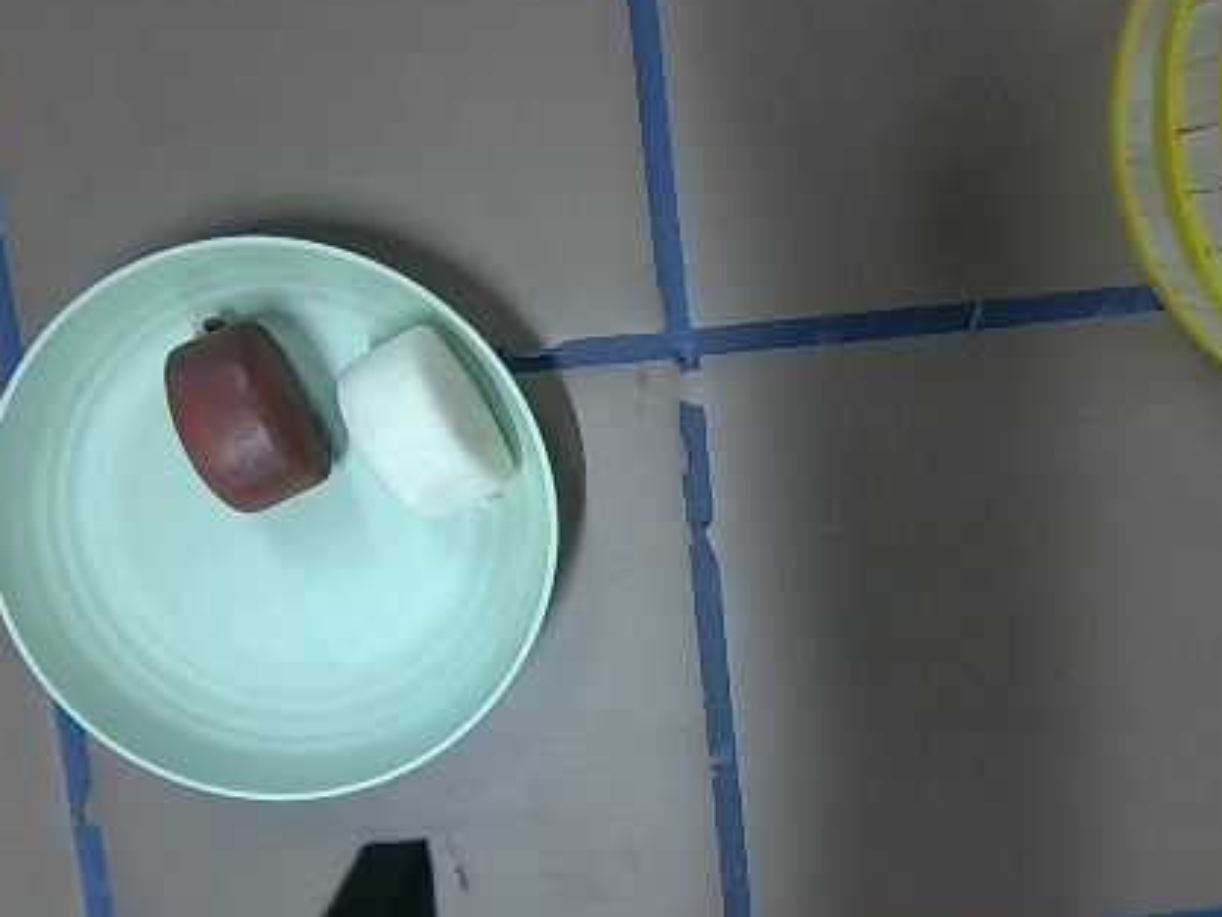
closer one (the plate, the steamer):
steamer
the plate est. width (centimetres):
19.8
